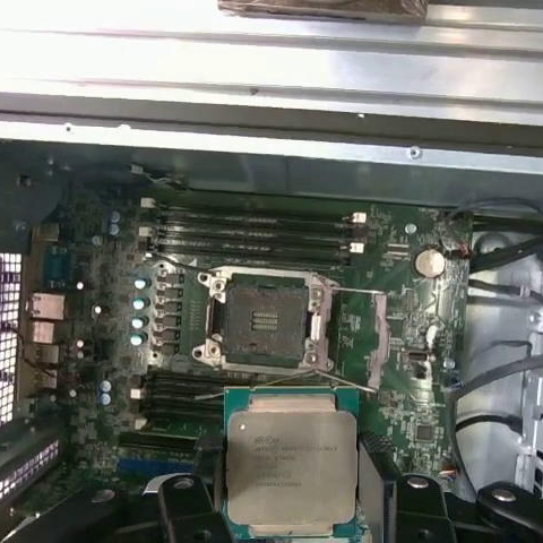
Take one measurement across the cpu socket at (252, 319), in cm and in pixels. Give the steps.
Real size ≈ 8.7 cm
Opposite edges: (205, 316), (326, 325)
Size in pixels = √((326 - 205)² + (325 - 316)²) = 121 px
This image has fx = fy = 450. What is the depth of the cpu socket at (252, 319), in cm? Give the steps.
Distance = focal length · real size / size in pixels = 450 · 8.7 / 121 = 32.4 cm
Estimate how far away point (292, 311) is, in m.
0.32
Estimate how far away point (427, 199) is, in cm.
30.2
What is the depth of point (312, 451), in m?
0.15
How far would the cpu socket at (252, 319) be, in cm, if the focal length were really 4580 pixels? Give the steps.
Distance = focal length · real size / size in pixels = 4580 · 8.7 / 121 = 329.3 cm
